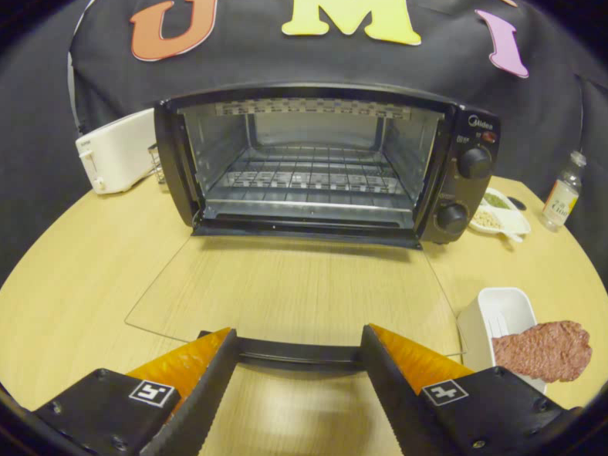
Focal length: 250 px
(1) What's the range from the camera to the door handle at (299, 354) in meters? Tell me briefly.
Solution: Estimated at 0.143 m.
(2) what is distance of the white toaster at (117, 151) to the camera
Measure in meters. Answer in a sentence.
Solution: I'd estimate 0.386 m.
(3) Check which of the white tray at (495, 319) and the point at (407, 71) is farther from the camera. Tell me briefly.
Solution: The point at (407, 71), by depth.
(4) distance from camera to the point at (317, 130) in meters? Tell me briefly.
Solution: 0.433 m or so.
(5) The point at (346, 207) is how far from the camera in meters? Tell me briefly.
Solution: Around 0.296 m.
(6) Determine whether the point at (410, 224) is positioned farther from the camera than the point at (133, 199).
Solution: Nope.
